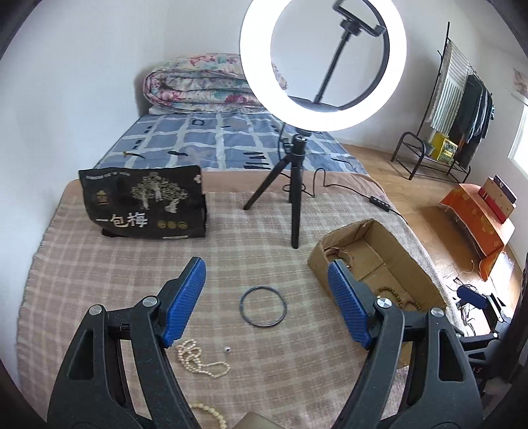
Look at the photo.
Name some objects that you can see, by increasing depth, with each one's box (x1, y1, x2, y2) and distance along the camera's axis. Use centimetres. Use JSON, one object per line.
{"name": "ring light", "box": [240, 0, 407, 132], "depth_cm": 15.3}
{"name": "pearl necklace", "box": [176, 339, 230, 379], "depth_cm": 20.7}
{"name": "black snack bag", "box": [79, 166, 207, 239], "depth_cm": 30.5}
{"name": "cardboard box", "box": [308, 219, 446, 368], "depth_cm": 36.7}
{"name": "floral quilt", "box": [144, 53, 287, 113], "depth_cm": 85.9}
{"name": "black clothes rack", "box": [391, 22, 471, 183], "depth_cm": 162.1}

